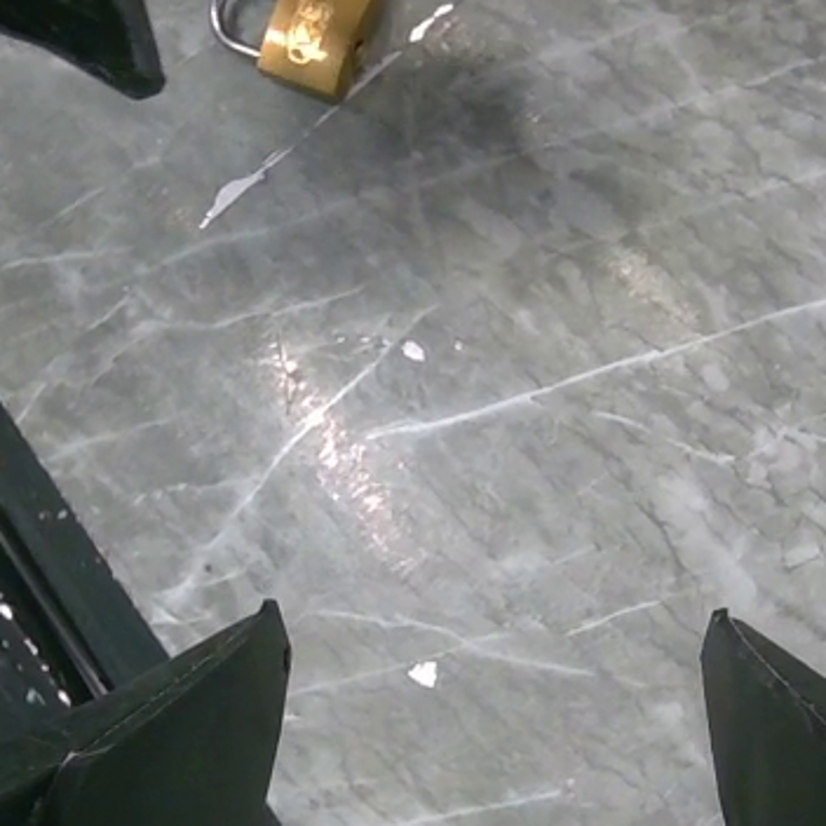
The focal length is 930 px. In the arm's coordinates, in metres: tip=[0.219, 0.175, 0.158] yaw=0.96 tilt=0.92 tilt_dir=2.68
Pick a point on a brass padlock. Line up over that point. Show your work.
Brass padlock: at (322, 22)
Where the gripper would land: (601, 595)
Error right in the picture ≈ -0.090 m
Error up in the picture ≈ 0.187 m
Picture right, in the arm's axes = (cos(yaw), sin(yaw)) = (cos(0.96), sin(0.96)) = (0.574, 0.819)
Picture up, in the arm's axes = (-sin(yaw), cos(yaw)) = (-0.819, 0.574)
Move = error right × picture right + error up × picture up = -0.090 × (0.574, 0.819) + 0.187 × (-0.819, 0.574) = (-0.205, 0.034) m
New position = tip + move = (0.219, 0.175) + (-0.205, 0.034) = (0.014, 0.209) m
Length of the move = √((-0.205)² + 0.034²) = 0.208 m
Already lined up (within 0.02 m)? 0.208 ≥ 0.02, so no
